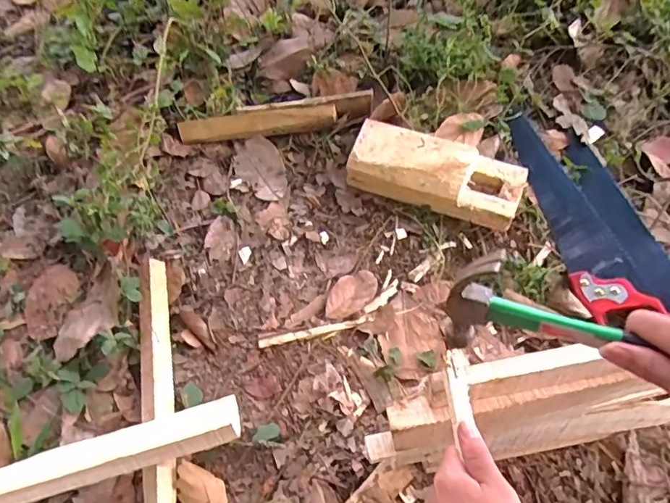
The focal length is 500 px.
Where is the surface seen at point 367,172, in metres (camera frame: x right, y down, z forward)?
(0.050, -0.121, 0.776)

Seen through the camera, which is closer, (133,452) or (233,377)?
(133,452)

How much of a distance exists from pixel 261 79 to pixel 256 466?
0.652 m

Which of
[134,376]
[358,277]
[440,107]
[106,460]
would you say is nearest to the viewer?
[106,460]

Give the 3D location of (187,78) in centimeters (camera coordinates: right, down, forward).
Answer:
(-26.3, -30.7, 89.5)

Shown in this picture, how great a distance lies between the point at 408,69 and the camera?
894 millimetres

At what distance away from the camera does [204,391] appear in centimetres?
68.2

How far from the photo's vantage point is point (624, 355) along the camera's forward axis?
343 mm

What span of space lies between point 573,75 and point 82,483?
1.009 meters

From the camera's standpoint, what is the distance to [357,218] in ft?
2.666

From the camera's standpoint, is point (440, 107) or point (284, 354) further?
point (440, 107)

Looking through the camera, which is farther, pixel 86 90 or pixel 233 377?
pixel 86 90

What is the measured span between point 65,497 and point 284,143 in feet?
1.955

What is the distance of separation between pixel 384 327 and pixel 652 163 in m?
0.525

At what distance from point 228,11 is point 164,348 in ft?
2.278

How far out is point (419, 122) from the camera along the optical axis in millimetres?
842

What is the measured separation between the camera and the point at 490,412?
0.480 m

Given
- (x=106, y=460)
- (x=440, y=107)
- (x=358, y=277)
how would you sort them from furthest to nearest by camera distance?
(x=440, y=107) → (x=358, y=277) → (x=106, y=460)

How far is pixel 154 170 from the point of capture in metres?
0.846

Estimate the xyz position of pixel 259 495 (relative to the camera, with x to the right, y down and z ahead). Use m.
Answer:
(-0.092, 0.299, 0.617)

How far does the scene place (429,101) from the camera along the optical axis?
2.813ft

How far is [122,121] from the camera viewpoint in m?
0.829

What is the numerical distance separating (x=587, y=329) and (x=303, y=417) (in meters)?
0.410
